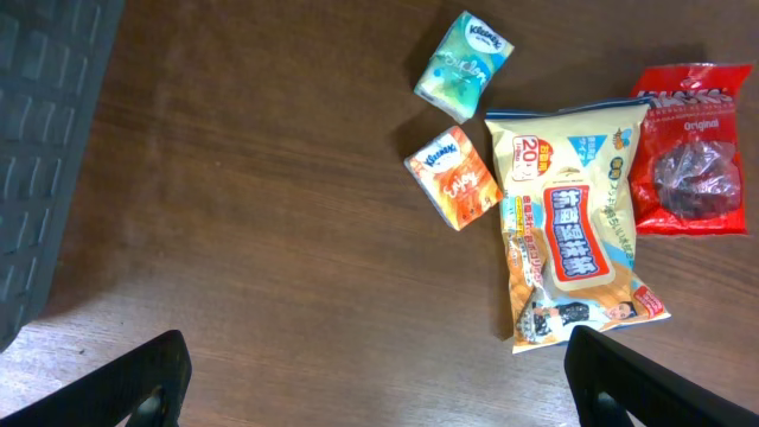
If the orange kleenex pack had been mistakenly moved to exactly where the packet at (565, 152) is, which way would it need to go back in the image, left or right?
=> left
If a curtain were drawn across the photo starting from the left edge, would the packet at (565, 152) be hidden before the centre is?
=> no
